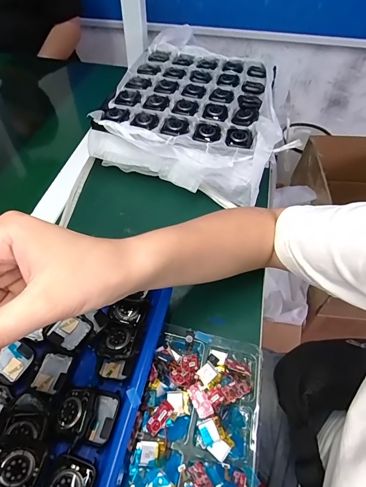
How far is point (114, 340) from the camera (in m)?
0.303
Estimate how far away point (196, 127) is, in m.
0.498
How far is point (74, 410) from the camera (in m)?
0.266
